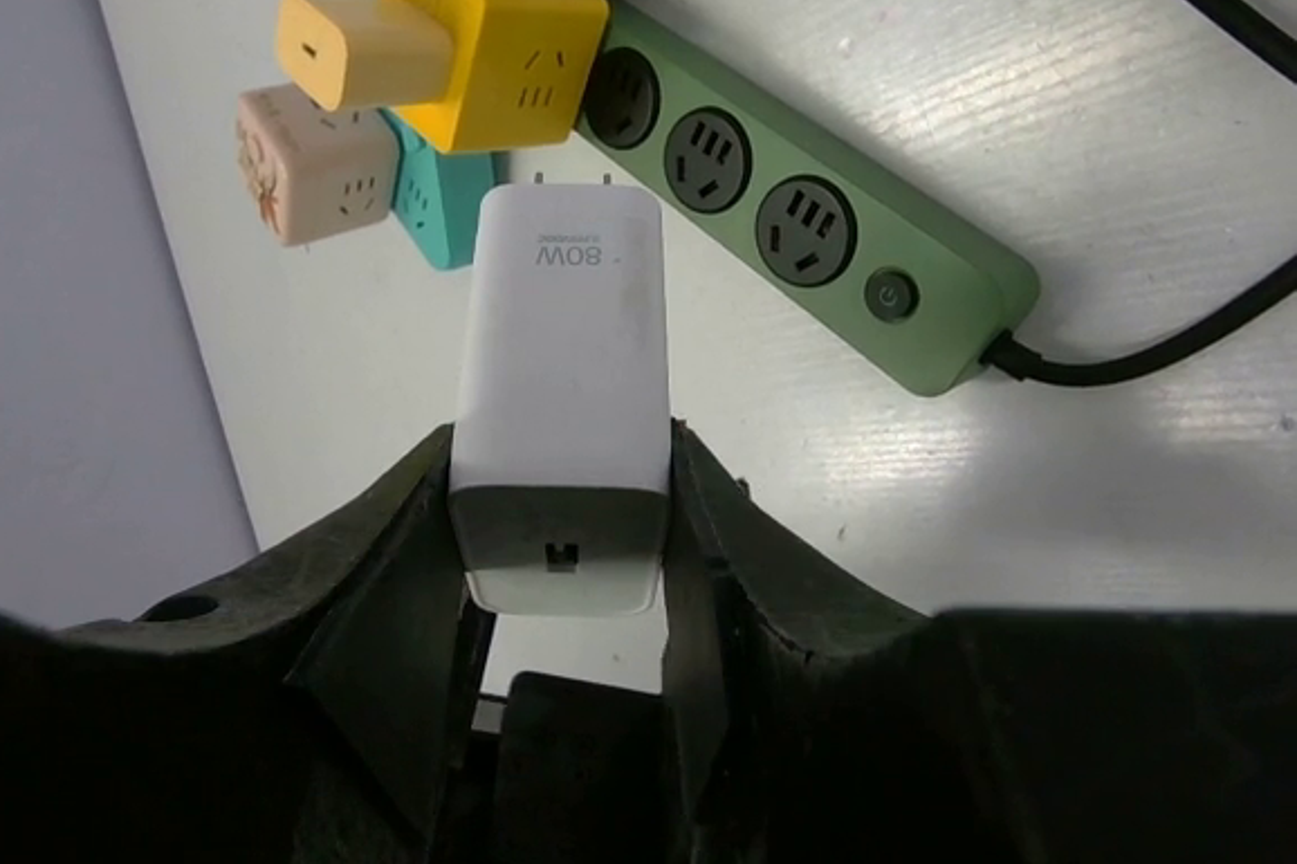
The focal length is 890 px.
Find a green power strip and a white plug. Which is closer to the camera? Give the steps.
Green power strip: pixel (921, 290), depth ≈ 26.5 cm
White plug: pixel (562, 432), depth ≈ 12.3 cm
Comparison: 12.3 < 26.5
Closer: white plug
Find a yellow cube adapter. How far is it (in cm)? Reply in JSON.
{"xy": [476, 39], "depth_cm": 28.6}
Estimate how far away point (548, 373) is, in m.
0.130
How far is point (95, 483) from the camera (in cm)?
66.8
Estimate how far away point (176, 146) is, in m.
0.679
